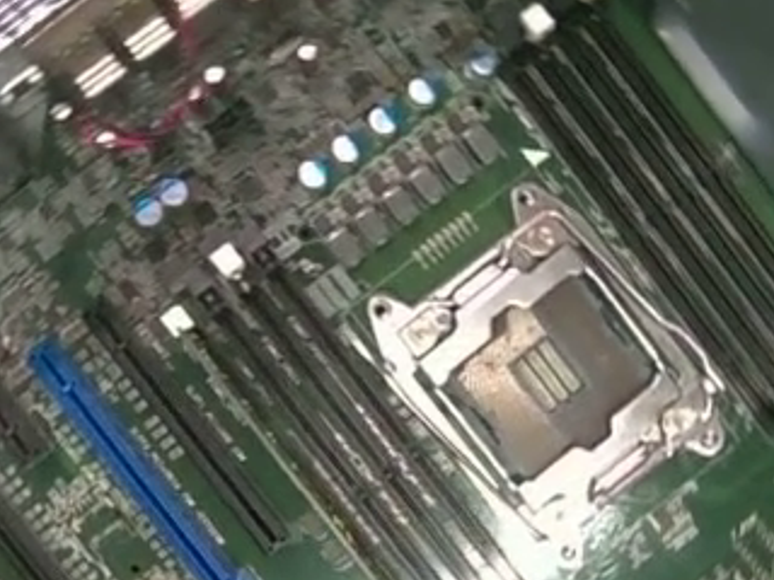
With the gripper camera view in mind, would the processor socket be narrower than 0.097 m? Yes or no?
Yes.
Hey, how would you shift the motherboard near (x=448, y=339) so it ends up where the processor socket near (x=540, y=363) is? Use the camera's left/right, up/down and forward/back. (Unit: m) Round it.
Right by 0.03 m, down by 0.01 m, forward by 0.01 m.
